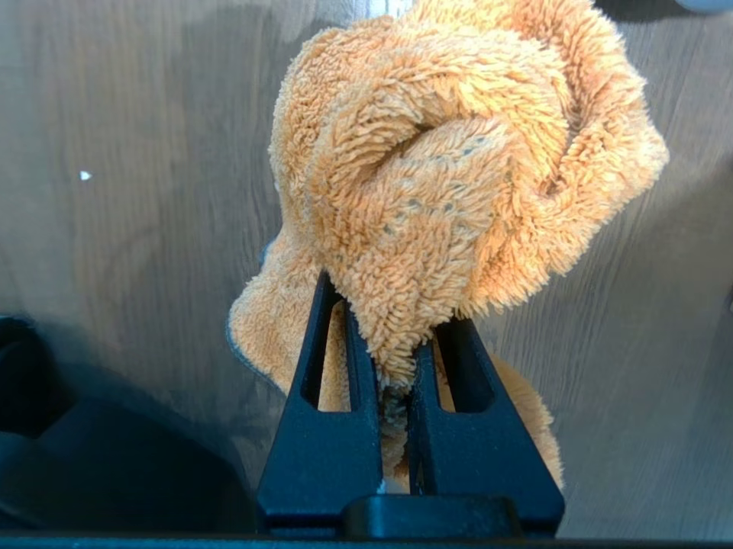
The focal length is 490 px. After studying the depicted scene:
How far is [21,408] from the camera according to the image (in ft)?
1.416

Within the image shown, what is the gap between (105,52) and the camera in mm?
361

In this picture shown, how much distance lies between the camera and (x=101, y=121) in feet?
1.255

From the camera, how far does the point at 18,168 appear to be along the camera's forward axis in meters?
0.397

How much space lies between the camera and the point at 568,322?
465 millimetres

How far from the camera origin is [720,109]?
1.291 ft

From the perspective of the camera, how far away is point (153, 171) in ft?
1.319

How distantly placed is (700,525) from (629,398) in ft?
0.752

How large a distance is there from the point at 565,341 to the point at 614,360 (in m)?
0.057

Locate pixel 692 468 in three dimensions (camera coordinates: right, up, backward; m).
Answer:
(0.358, -0.214, -0.551)

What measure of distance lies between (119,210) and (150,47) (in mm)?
139

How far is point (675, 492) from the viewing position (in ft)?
1.854

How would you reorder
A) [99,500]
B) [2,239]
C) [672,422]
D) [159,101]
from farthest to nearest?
[672,422]
[2,239]
[159,101]
[99,500]

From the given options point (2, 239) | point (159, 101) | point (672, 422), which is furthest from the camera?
point (672, 422)

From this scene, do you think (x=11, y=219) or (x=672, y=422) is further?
(x=672, y=422)

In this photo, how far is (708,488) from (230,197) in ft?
1.995

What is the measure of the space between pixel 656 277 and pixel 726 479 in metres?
0.288

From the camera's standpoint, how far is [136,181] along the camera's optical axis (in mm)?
405

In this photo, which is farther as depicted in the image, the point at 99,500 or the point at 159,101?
the point at 159,101

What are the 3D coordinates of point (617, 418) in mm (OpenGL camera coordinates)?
(258, -148, -515)

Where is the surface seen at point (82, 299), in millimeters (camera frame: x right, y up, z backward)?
(-273, -23, -453)

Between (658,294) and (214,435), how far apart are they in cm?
47.0

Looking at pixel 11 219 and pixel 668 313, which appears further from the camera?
pixel 668 313
